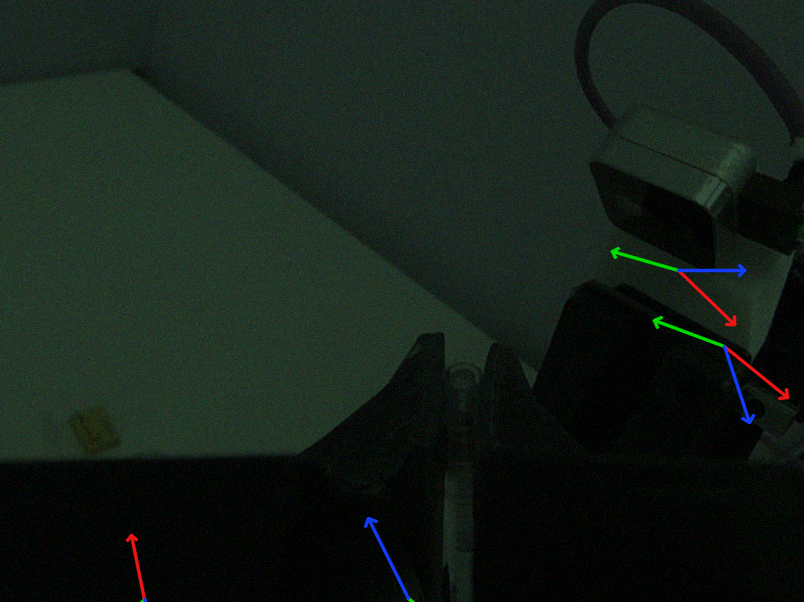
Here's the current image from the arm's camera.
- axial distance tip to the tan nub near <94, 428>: 12.6 centimeters
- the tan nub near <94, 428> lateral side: left
